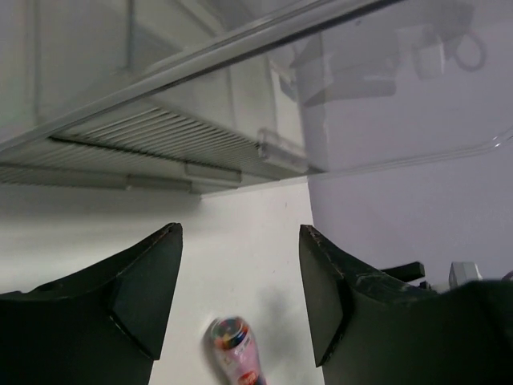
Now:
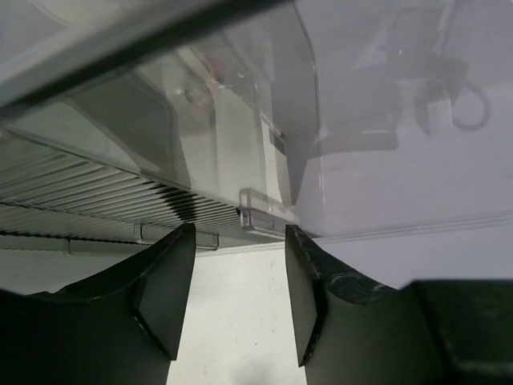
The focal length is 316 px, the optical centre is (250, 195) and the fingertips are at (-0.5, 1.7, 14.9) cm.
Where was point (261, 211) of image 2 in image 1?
[275, 147]
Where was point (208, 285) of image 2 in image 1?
[228, 219]
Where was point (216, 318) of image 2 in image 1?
[236, 248]
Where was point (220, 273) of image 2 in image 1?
[239, 210]
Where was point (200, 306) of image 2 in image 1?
[222, 237]
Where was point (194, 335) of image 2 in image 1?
[212, 264]
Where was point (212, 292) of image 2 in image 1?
[232, 226]
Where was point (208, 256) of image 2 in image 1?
[229, 194]
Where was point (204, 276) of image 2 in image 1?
[224, 213]
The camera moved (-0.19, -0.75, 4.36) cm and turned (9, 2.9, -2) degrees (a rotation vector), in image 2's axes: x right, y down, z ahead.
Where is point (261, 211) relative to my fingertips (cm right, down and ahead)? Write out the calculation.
In image 1: (275, 147)
Lens distortion: too large to triangulate
Estimated depth ≈ 14.8 cm
Right of the camera = (x − centre x) × depth ÷ focal length = (261 − 250) × 14.8 ÷ 316 = 0.5 cm
Down from the camera = (y − centre y) × depth ÷ focal length = (211 − 195) × 14.8 ÷ 316 = 0.7 cm
Offset = (right, down, depth) − fingertips = (0.5, 0.7, 14.8) − (-0.5, 1.7, 14.9) = (1.0, -1.0, -0.1) cm
Between the fingers? maybe
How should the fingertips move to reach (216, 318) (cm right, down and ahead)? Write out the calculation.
In image 1: (236, 248)
Lens distortion: small
With the camera's turn undone = (236, 248) rotated by (-9, -2.9, 2) degrees = (216, 300)
Disparity in y = 300 − 318 = -18 px
Pixels from centre = 300 − 195 = 105 px
Depth = (focal length × move down − pixels from centre × move ahead) ÷ disparity = (316 × (-0.75) − 105 × 4.36) ÷ (-18) = (-237 − 457.8) ÷ (-18) = -694.8 ÷ (-18) = 38.6 cm
Right of the camera = (x − centre x) × depth ÷ focal length = (216 − 250) × 38.6 ÷ 316 = -4.2 cm
Down from the camera = (y − centre y) × depth ÷ focal length = (318 − 195) × 38.6 ÷ 316 = 15.0 cm
Offset = (right, down, depth) − fingertips = (-4.2, 15.0, 38.6) − (-0.5, 1.7, 14.9) = (-3.7, 13.3, 23.7) cm
Between the fingers? no
